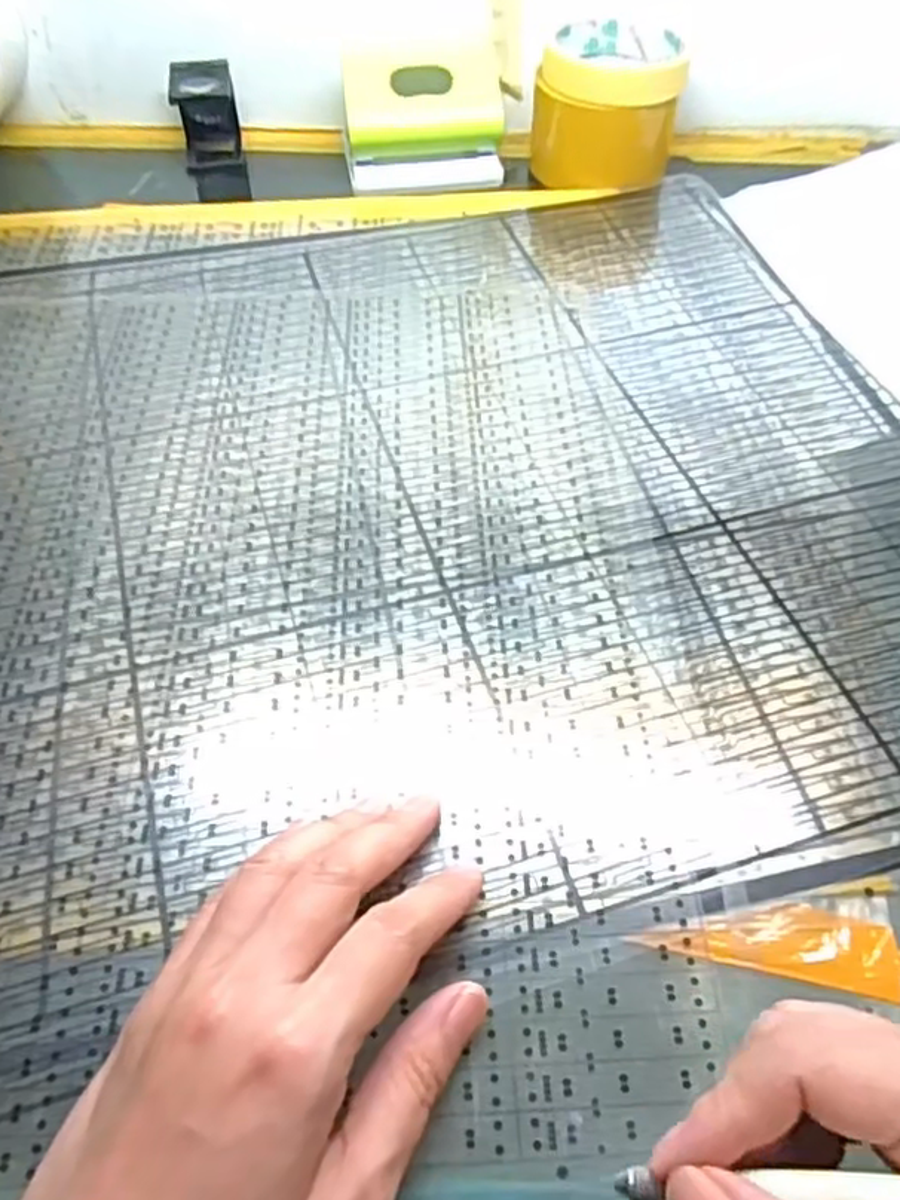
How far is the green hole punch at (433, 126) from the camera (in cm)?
55.0
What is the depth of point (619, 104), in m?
0.517
